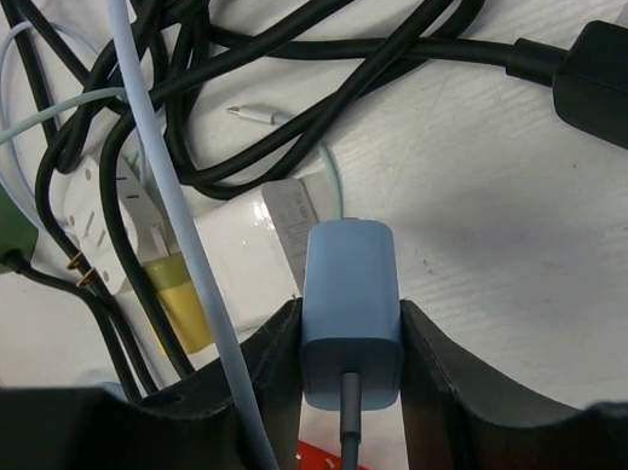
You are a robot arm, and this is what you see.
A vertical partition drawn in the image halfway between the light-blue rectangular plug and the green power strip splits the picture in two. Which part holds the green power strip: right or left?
left
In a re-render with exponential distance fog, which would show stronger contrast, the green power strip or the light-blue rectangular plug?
the light-blue rectangular plug
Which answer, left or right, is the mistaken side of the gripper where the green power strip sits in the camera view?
right
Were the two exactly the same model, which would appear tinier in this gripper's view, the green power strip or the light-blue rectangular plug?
the green power strip
